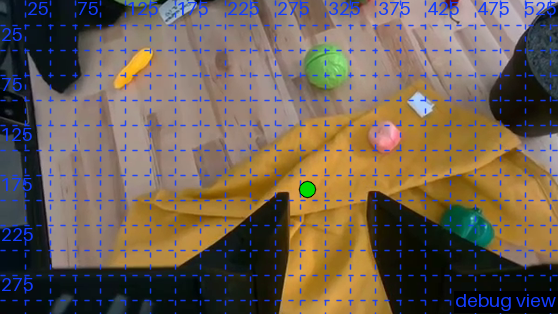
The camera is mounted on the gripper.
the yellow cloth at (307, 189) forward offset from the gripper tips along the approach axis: 18.5 cm
